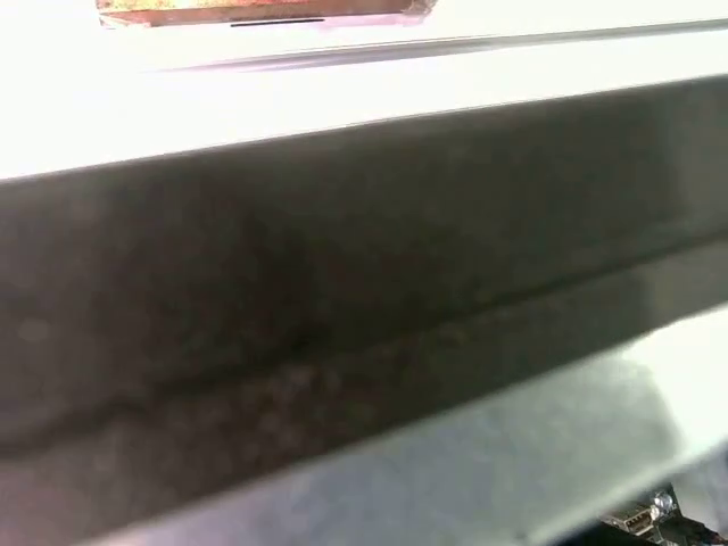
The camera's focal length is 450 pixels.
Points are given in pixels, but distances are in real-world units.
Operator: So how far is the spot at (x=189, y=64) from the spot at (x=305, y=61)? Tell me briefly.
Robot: 5.1 cm
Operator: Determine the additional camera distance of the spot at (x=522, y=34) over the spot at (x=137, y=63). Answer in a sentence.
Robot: Depth difference is 5.9 cm.
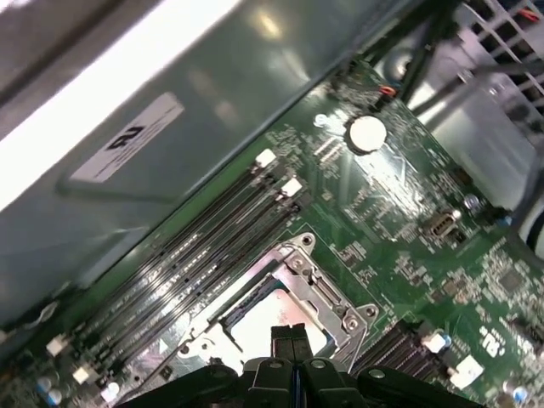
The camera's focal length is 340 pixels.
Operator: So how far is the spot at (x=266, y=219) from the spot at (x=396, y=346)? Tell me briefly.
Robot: 10.4 cm
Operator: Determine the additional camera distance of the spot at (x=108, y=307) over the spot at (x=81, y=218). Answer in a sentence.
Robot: Depth difference is 8.7 cm.
